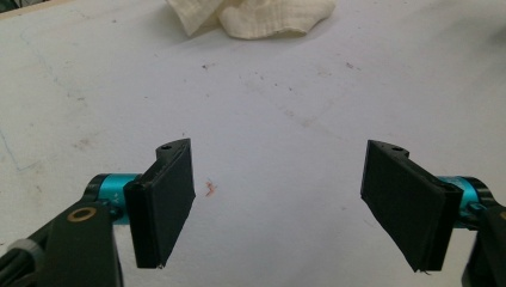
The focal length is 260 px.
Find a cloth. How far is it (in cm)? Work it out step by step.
Pixel: (253, 19)
Edge pixels: (180, 19), (321, 19)
Span in the image = 321 − 180 = 141 px
Actual span ≈ 16.1 cm
Depth = focal length × actual span ÷ span in the image = 260 × 16.1 ÷ 141 = 29.7 cm
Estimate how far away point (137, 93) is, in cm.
23.1
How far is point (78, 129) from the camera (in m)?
0.204
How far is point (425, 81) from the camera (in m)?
0.248
